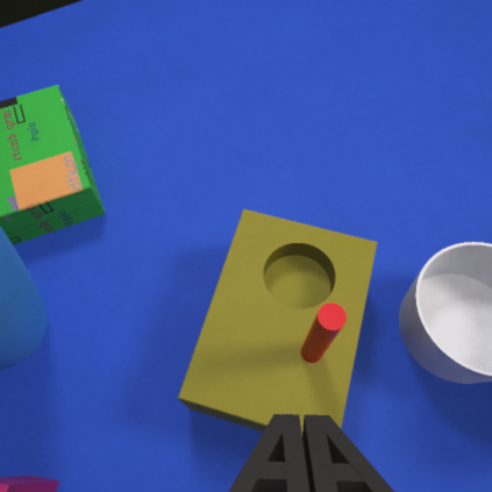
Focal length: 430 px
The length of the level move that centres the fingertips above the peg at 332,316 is 2 in.
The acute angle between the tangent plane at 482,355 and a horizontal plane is 0°.
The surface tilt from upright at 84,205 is 0°.
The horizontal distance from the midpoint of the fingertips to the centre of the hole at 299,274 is 4 in.
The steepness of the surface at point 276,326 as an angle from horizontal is 0°.
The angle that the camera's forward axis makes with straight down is 28°.
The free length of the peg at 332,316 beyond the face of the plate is 2 in.
